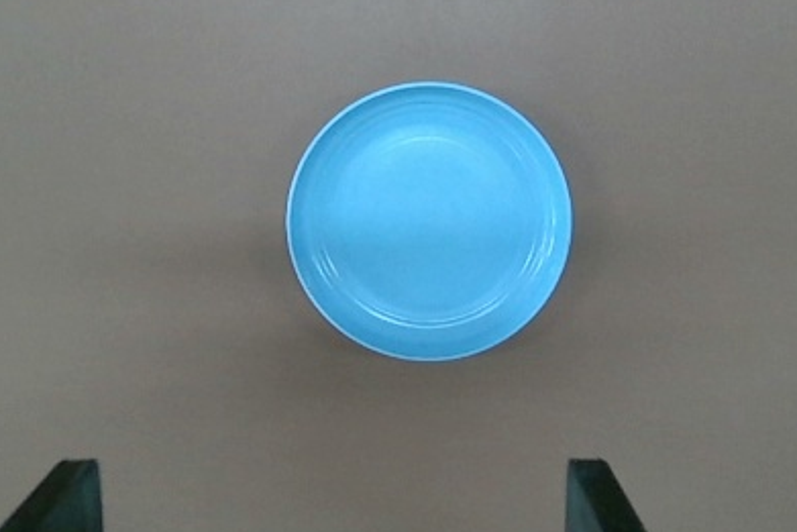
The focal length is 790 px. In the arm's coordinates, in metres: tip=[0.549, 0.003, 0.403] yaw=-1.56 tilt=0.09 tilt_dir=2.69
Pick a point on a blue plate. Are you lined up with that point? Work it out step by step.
Blue plate: at (431, 215)
Spot straight below the gripper: (393, 172)
Error right in the picture ≈ 0.027 m
Error up in the picture ≈ -0.031 m
Picture right, in the arm's axes = (cos(yaw), sin(yaw)) = (cos(-1.56), sin(-1.56)) = (0.011, -1.000)
Picture up, in the arm's axes = (-sin(yaw), cos(yaw)) = (1.000, 0.011)
Move = error right × picture right + error up × picture up = 0.027 × (0.011, -1.000) + (-0.031) × (1.000, 0.011) = (-0.031, -0.027) m
Goal = tip + move = (0.549, 0.003) + (-0.031, -0.027) = (0.518, -0.024) m
Length of the move = √((-0.031)² + (-0.027)²) = 0.041 m
Lined up (within 0.02 m)? 0.041 ≥ 0.02, so no
